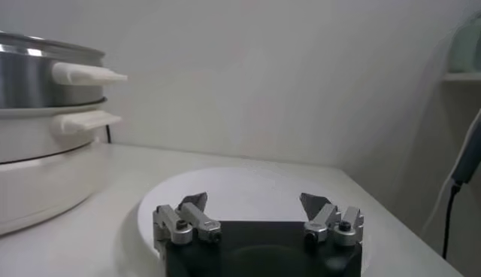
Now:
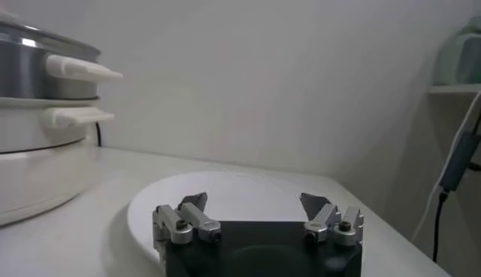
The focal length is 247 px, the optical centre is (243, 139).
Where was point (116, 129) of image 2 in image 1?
[125, 126]
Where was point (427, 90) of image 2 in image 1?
[441, 78]
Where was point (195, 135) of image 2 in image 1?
[202, 130]
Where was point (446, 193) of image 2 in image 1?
[459, 185]
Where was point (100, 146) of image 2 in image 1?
[110, 143]
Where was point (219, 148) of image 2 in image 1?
[226, 143]
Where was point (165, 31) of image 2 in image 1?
[169, 26]
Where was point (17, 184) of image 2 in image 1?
[32, 189]
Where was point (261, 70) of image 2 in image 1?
[267, 63]
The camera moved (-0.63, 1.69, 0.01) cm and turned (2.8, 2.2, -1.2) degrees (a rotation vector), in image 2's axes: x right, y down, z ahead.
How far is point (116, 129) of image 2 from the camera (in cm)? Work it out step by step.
Same point in image 1: (125, 126)
Lens distortion: small
With the camera's turn undone = (125, 126) rotated by (-2.8, -2.2, 1.2) degrees = (114, 135)
Parallax in y = 135 - 129 = 6 px, too small to triangulate
Estimated depth ~ 64.2 cm
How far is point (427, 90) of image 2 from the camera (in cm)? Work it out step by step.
Same point in image 1: (441, 78)
Lens distortion: small
With the camera's turn undone = (441, 78) rotated by (-2.8, -2.2, 1.2) degrees = (425, 96)
Parallax in y = 96 - 90 = 6 px, too small to triangulate
Estimated depth ~ 64.8 cm
